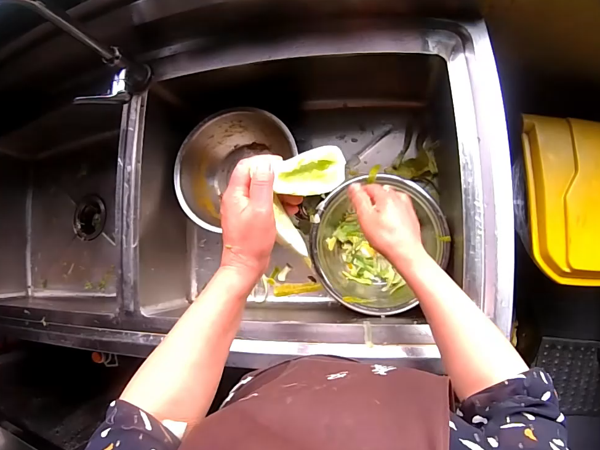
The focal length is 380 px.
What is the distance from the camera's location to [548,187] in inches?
26.90

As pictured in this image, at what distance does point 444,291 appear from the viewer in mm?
374

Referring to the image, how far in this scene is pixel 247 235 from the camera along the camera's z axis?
1.182ft

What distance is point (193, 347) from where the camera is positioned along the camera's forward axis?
12.73 inches

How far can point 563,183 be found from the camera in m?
0.675

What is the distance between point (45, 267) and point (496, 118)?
43.60 inches

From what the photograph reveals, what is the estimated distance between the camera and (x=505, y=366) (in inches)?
11.84

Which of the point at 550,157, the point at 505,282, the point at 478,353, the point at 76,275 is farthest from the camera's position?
the point at 76,275

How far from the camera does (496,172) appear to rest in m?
0.488

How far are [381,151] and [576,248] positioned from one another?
47.6 centimetres

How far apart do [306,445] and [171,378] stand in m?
0.157

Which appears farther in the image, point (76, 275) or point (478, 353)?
point (76, 275)

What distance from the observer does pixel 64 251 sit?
863 mm

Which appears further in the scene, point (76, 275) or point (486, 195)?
point (76, 275)

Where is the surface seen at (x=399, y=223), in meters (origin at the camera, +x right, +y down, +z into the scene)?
(0.114, -0.003, 0.427)

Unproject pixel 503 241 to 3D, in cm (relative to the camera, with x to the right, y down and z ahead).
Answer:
(28.3, 1.4, 47.4)

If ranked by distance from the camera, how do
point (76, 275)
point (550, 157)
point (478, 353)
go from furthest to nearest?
point (76, 275) > point (550, 157) > point (478, 353)

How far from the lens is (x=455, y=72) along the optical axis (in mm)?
517

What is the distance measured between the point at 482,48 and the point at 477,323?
0.432 meters

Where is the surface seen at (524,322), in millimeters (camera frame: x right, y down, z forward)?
(683, 269, 970)

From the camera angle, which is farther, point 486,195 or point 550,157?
point 550,157

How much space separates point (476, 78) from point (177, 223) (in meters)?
0.602

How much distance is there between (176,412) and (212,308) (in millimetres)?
105
